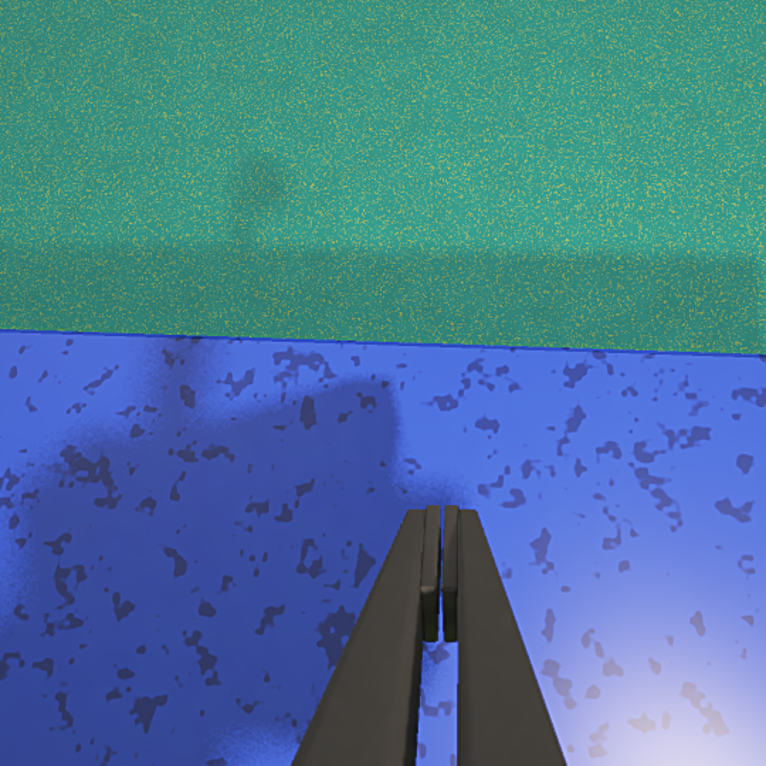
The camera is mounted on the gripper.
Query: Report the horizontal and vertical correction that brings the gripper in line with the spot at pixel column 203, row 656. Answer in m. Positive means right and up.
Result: (-0.073, -0.079)
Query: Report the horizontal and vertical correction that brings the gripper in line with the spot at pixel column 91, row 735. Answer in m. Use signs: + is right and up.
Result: (-0.104, -0.096)
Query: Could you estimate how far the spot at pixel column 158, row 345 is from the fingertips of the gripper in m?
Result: 0.143
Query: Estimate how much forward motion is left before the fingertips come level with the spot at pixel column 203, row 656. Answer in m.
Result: 0.027
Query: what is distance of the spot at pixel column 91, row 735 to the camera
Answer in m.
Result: 0.160
